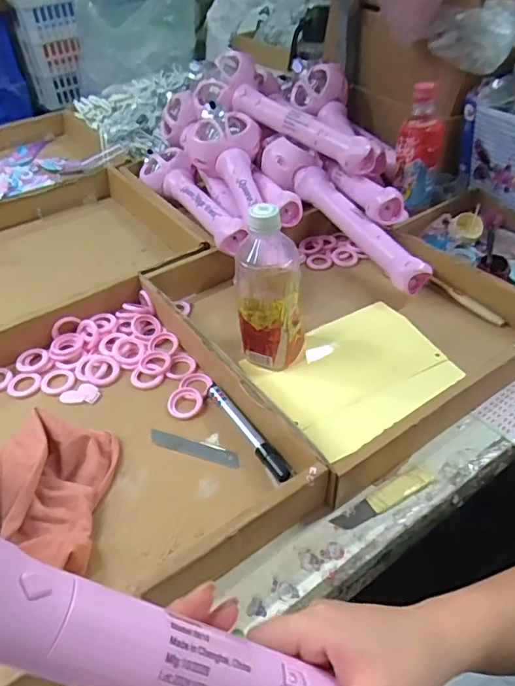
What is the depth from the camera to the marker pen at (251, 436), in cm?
50.0
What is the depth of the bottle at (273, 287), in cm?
52.8
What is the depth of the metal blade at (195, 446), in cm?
50.1
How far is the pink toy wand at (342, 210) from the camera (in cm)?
71.5
